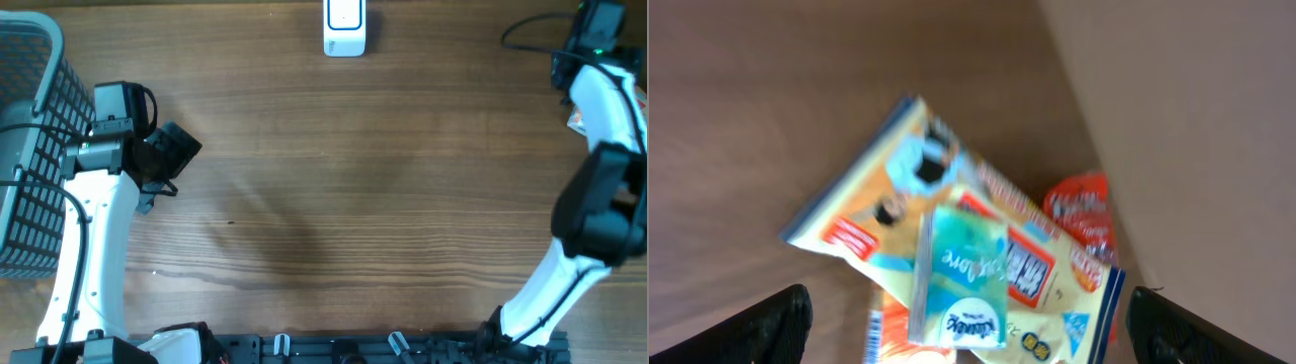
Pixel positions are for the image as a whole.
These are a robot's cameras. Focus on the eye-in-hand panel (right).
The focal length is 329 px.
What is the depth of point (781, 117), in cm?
21.0
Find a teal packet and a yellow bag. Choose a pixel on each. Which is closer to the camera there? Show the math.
Teal packet: pixel (963, 278), depth ≈ 18.4 cm
Yellow bag: pixel (882, 192), depth ≈ 21.1 cm
Comparison: 18.4 < 21.1
Answer: teal packet
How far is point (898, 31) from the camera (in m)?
0.273
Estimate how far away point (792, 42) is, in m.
0.224
